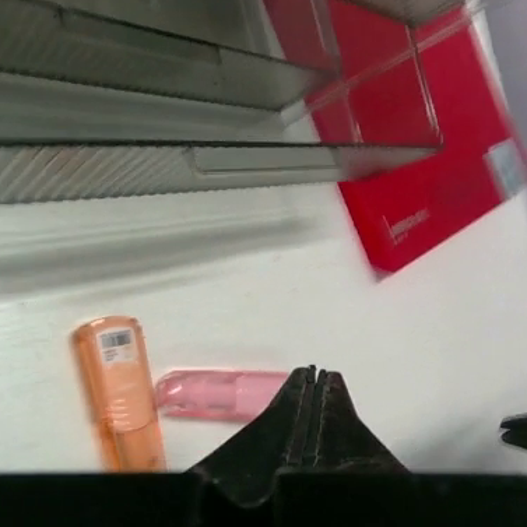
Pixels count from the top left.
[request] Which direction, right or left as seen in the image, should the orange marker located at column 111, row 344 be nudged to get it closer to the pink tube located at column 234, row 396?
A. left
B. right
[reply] B
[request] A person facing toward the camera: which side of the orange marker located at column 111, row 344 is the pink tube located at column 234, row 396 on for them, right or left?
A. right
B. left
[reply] B
